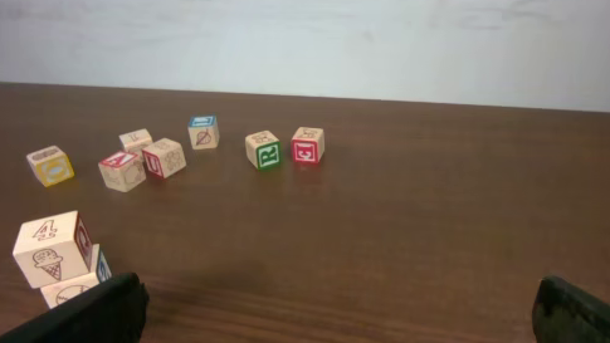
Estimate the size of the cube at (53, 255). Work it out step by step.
Actual size ~ 3.8 cm
Endpoints: (44, 219), (60, 280)
Apparent size = sqrt((60 - 44)**2 + (280 - 219)**2) = 63 px
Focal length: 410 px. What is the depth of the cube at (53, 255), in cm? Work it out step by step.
Distance = focal length * actual size / apparent size = 410 * 3.8 / 63 = 24.7 cm
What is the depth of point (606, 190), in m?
0.41
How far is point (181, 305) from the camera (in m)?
0.30
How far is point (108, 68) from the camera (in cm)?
68.2
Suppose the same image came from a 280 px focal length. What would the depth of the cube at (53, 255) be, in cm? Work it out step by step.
Distance = focal length * actual size / apparent size = 280 * 3.8 / 63 = 16.9 cm
